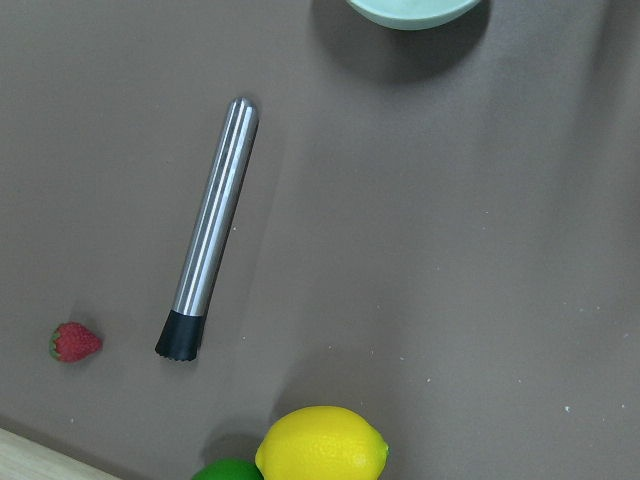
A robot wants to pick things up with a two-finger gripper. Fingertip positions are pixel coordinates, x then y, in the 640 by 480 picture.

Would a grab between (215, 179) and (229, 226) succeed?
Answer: No

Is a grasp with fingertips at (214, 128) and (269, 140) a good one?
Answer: No

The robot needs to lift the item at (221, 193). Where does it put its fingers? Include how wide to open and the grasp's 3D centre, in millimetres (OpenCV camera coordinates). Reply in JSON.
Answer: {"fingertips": [[189, 221], [241, 235]], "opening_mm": 46, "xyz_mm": [-85, -8, 370]}

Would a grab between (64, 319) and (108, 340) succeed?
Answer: Yes

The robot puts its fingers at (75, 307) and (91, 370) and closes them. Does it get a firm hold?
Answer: Yes

